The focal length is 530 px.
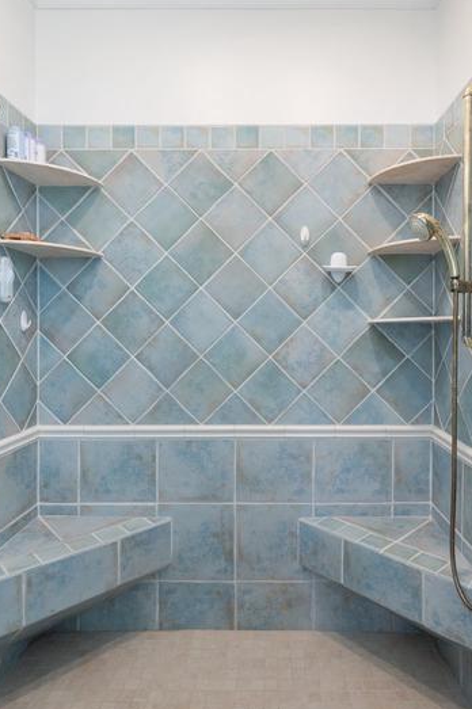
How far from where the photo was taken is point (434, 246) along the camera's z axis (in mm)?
2044

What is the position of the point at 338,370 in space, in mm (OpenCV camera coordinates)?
(442, 68, 2239)

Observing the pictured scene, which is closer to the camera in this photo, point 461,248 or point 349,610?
point 461,248

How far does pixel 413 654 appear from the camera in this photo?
2.09 meters

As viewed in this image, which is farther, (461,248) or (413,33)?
(413,33)

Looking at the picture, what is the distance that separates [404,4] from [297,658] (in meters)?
2.73

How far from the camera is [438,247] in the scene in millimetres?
2052

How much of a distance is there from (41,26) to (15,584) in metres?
2.23

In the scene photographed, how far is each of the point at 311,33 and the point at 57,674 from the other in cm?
277

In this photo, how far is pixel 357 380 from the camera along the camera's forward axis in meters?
2.23

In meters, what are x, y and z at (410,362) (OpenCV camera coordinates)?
(0.75, 0.03, 2.23)

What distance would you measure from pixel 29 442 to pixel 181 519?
27.9 inches

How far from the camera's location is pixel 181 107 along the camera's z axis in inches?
87.9

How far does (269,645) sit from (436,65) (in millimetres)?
2525

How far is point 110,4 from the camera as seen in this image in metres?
2.23

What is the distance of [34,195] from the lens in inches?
89.4

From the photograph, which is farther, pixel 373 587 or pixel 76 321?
pixel 76 321

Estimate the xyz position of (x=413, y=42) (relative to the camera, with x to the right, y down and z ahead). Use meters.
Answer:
(0.76, -1.35, 2.19)

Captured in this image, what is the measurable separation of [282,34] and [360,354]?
1415mm

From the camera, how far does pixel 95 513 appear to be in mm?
2314

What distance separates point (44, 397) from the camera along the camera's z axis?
232 cm
